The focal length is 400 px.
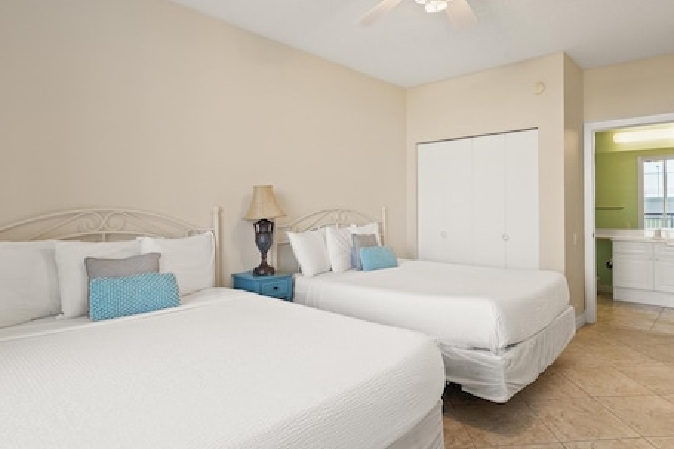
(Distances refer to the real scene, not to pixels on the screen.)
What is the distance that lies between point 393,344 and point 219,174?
222 centimetres

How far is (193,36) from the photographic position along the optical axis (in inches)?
125

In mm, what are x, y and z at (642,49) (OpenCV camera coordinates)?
(2931, -1677, 3446)

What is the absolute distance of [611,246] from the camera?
5.50 metres

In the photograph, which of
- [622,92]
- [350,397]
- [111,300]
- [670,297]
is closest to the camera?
[350,397]

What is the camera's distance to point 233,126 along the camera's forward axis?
136 inches

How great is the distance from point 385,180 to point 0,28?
137 inches

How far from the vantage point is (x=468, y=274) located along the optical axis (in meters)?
3.35

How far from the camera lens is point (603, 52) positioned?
3.57 metres

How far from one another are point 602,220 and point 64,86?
6.48m

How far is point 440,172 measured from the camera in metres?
4.75

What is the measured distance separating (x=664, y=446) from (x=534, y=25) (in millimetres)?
3034

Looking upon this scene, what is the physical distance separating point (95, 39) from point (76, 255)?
4.67 feet

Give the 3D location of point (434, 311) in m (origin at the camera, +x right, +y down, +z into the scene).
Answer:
(0.64, 0.55, 2.57)

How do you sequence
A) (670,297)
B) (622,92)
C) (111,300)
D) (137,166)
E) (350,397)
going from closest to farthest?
(350,397) → (111,300) → (137,166) → (622,92) → (670,297)

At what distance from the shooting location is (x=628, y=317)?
4380mm

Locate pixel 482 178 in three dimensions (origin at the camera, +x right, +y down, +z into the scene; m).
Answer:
(1.66, -0.53, 4.38)

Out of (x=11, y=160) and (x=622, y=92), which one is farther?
(x=622, y=92)

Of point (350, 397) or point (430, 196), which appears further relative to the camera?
point (430, 196)

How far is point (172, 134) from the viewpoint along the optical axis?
3.13 m

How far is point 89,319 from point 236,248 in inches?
51.5

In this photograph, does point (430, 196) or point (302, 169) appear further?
point (430, 196)

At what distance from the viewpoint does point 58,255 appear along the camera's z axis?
240 cm
